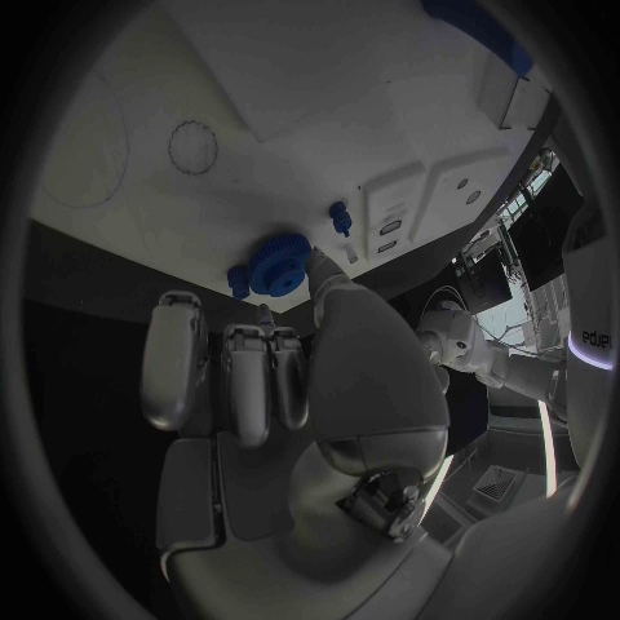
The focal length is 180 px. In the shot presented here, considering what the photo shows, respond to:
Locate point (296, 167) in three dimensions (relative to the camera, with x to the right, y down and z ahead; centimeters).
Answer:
(-0.6, -6.4, 8.5)

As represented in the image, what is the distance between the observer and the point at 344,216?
117 mm

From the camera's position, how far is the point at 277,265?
0.134 m

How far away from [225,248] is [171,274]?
5.2cm

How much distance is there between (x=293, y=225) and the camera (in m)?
0.127

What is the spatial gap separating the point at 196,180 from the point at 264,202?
4.2cm

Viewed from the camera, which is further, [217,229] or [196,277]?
[196,277]

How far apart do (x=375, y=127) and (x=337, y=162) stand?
0.028 meters

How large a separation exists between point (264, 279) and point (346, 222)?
0.075 metres

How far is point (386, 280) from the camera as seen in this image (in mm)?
367

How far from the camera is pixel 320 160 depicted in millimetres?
85

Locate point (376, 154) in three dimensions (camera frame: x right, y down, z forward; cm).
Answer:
(4.4, -7.8, 8.8)

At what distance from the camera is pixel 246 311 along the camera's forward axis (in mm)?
253

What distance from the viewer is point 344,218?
0.384 feet

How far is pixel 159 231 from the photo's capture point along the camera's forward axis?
0.263 feet

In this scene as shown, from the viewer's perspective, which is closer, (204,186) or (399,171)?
(204,186)
